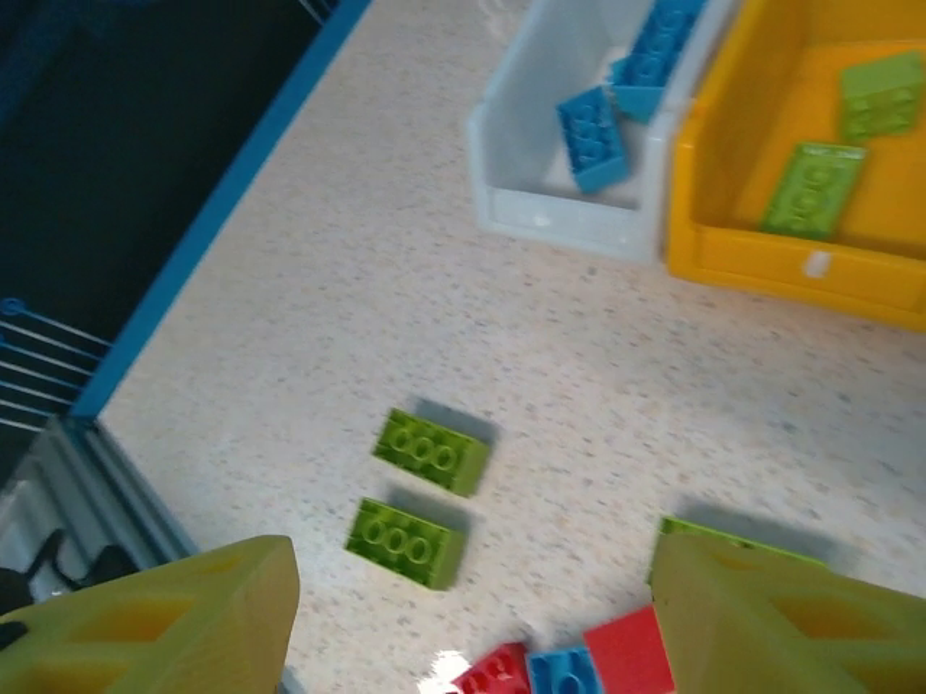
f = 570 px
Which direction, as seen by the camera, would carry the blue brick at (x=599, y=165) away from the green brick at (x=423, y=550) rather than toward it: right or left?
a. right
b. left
a
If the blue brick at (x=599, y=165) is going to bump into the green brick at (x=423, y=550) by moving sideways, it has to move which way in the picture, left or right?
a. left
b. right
a
